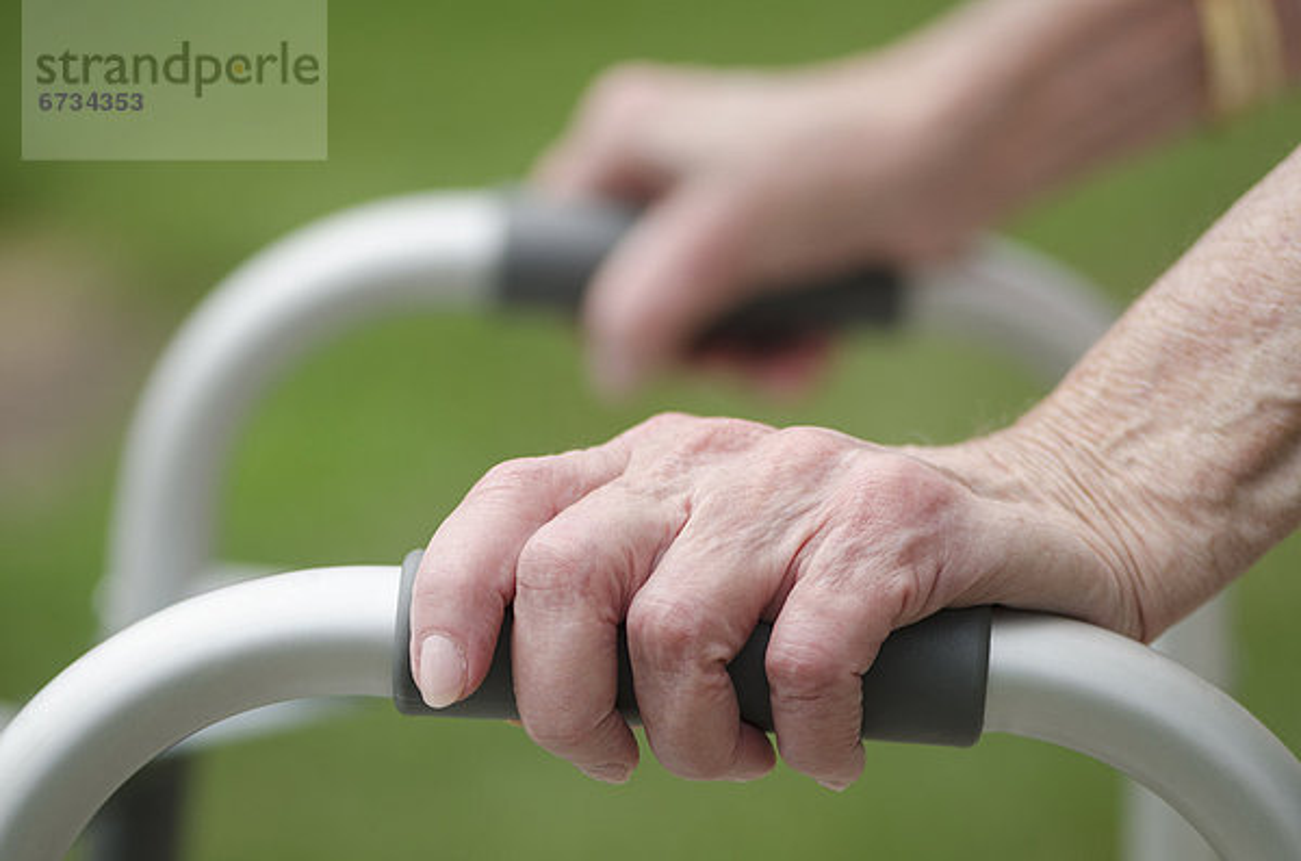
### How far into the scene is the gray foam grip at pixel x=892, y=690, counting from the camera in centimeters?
Estimated at 43.8 centimeters.

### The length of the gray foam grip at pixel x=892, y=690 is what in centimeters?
I'd put the gray foam grip at pixel x=892, y=690 at 12.0 centimeters.

